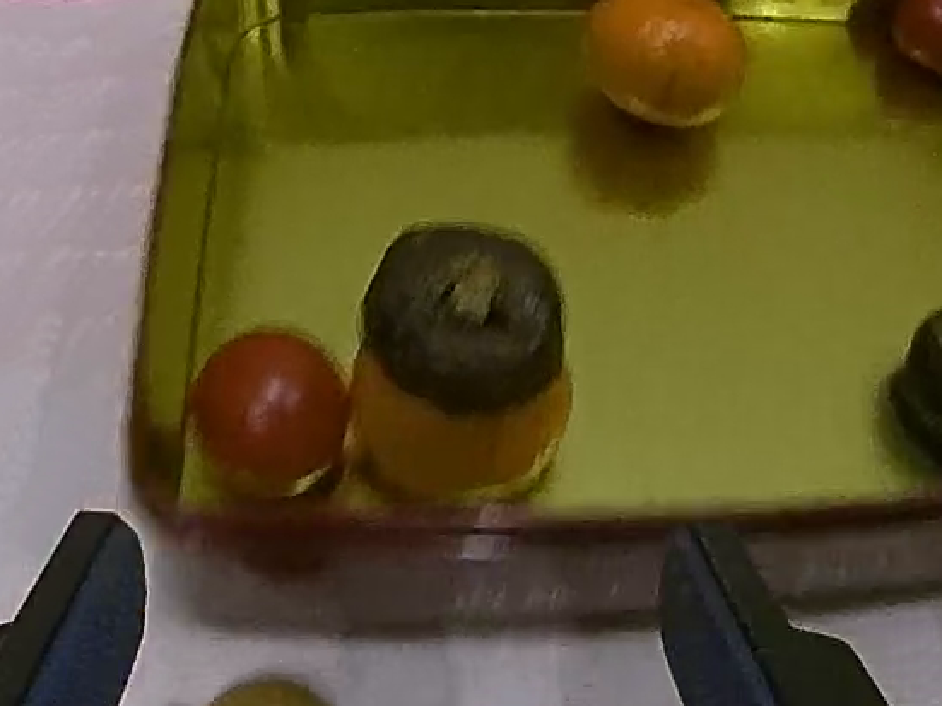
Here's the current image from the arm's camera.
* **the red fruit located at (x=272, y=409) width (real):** 2.9 centimeters
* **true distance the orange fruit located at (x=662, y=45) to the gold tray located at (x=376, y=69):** 8.0 centimeters
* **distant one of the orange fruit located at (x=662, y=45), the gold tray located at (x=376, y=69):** The gold tray
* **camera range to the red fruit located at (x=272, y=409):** 19.2 centimeters
